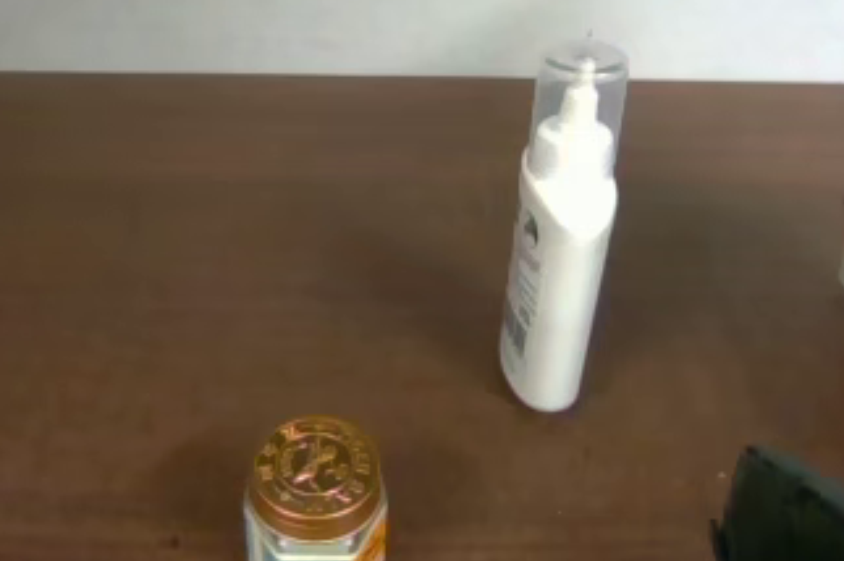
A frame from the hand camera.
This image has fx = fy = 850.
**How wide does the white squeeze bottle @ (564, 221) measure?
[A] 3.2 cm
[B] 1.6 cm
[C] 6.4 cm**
A

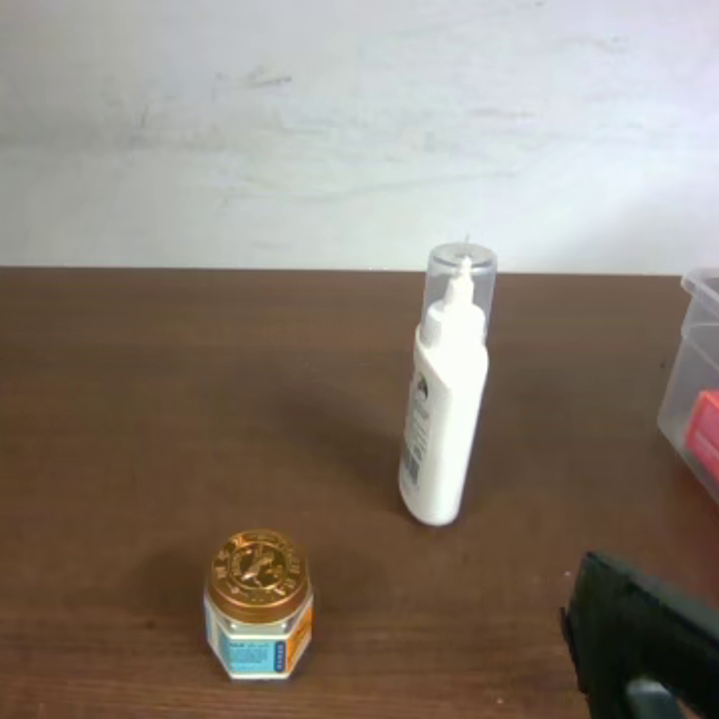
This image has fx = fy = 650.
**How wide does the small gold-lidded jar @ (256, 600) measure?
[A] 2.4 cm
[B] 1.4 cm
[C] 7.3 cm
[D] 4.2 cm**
D

